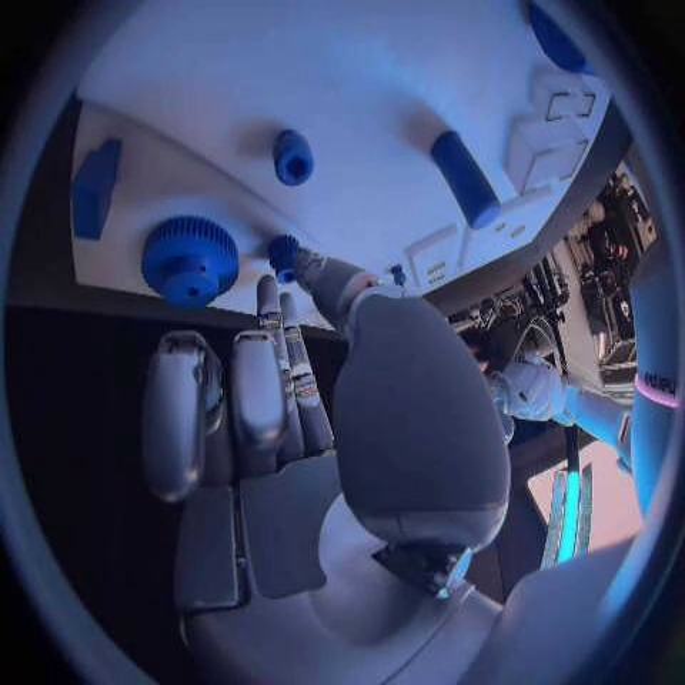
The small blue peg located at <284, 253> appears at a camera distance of 4.5 inches.
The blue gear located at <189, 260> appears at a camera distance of 3.2 inches.
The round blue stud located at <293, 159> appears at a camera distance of 2.1 inches.
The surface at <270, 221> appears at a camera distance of 3.9 inches.
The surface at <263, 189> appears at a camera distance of 2.8 inches.
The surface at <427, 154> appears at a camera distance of 2.8 inches.
